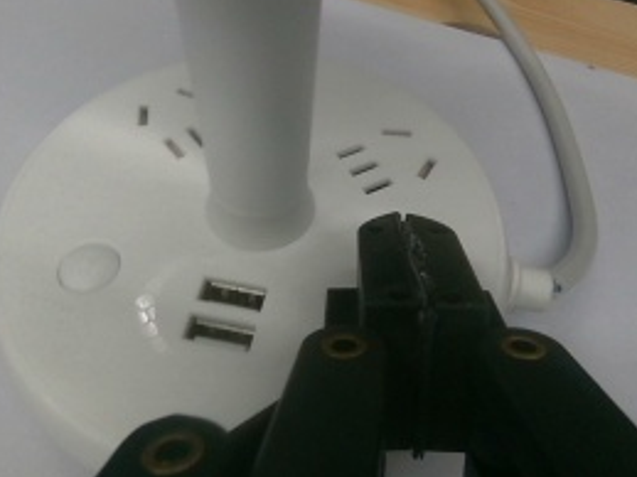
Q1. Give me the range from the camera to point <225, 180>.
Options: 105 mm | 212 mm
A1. 105 mm

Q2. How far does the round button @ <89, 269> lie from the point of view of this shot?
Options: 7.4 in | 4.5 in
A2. 4.5 in

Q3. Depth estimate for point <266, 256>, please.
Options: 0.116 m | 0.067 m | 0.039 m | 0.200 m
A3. 0.116 m

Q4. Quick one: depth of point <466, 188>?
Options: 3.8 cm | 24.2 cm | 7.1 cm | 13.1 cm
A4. 13.1 cm

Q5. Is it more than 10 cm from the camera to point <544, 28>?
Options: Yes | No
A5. Yes

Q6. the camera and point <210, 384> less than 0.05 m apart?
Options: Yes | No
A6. No

